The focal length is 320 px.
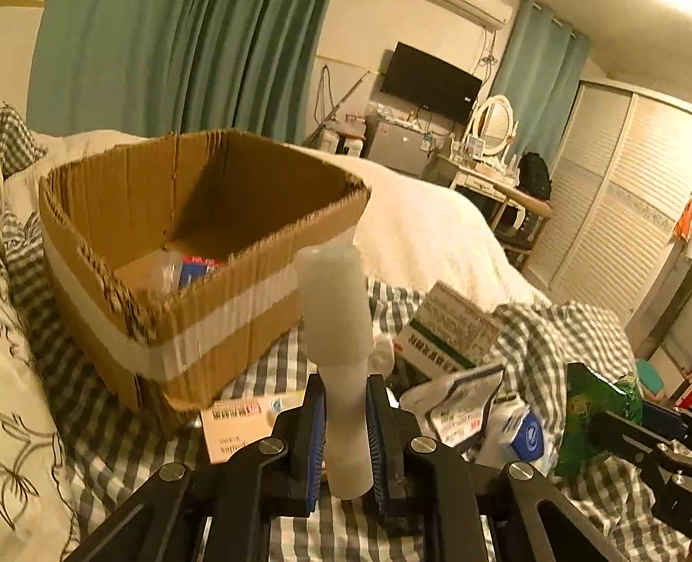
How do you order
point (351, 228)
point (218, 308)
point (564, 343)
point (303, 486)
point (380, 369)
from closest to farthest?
1. point (303, 486)
2. point (218, 308)
3. point (380, 369)
4. point (351, 228)
5. point (564, 343)

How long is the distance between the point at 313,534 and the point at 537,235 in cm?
275.7

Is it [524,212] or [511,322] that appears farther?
[524,212]

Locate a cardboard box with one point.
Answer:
[188,279]

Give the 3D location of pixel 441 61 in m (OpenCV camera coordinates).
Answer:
(0.708, -1.661, 1.938)

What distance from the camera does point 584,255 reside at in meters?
2.022

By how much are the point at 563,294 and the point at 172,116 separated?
331.5 cm

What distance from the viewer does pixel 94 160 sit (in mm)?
230

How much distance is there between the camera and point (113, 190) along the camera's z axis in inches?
10.56

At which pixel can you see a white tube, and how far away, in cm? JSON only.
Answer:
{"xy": [343, 363], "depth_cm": 10.0}

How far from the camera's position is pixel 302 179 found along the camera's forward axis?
359mm

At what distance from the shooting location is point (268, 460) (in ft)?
0.230

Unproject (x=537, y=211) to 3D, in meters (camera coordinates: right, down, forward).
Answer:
(1.146, -0.437, 1.670)

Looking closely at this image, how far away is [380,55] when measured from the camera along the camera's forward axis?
1947 millimetres

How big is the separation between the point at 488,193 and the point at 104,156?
2317 millimetres

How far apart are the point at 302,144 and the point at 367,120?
51.1cm

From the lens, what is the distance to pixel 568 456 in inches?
5.32

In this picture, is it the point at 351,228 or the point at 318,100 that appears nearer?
the point at 351,228

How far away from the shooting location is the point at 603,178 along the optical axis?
1.845 metres
